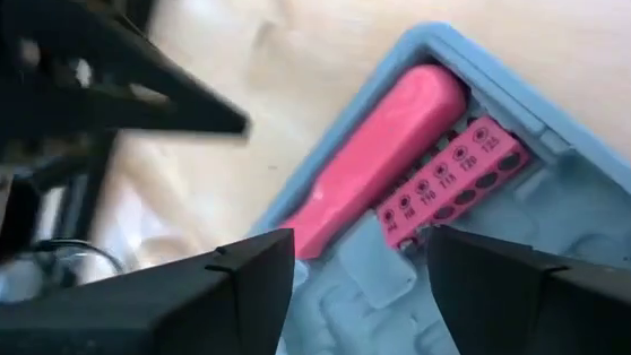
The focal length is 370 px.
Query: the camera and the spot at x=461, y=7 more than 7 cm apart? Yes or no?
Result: yes
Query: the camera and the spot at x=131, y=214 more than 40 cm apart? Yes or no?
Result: no
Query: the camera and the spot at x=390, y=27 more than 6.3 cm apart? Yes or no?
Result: yes
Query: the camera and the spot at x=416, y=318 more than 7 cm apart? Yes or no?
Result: yes
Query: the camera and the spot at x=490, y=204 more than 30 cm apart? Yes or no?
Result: no
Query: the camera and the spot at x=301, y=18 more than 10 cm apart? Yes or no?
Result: yes
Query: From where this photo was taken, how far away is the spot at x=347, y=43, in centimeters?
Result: about 16.9 cm
